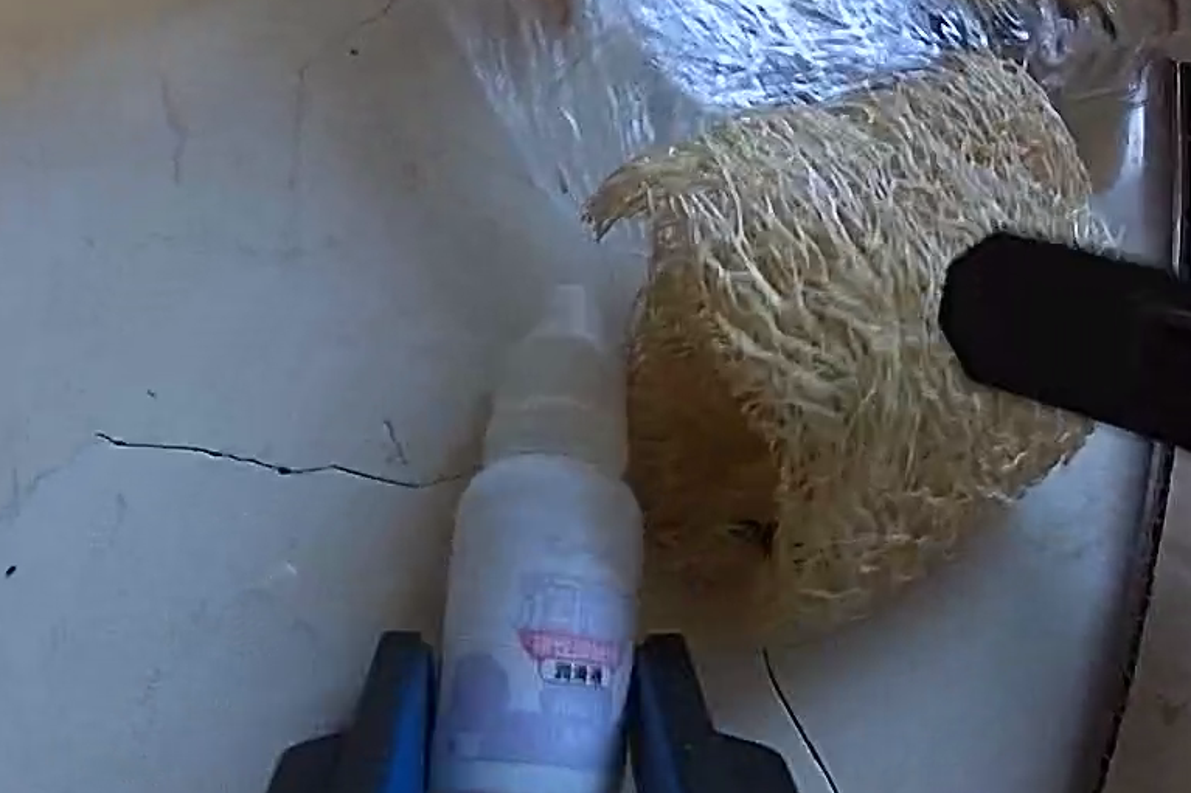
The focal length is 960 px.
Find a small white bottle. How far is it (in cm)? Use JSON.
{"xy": [541, 633], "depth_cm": 10.9}
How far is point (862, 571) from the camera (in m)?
0.116
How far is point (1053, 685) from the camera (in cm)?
14.7
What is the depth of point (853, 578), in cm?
11.6
